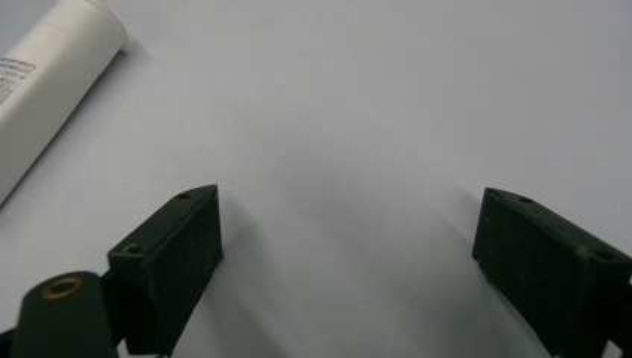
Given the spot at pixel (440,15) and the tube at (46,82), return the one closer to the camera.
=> tube at (46,82)
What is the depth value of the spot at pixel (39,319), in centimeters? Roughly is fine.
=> 5
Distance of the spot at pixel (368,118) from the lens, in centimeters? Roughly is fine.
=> 13
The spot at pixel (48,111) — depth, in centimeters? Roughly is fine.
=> 11
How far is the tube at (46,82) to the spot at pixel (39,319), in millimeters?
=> 96
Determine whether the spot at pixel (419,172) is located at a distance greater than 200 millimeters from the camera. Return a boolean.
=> False
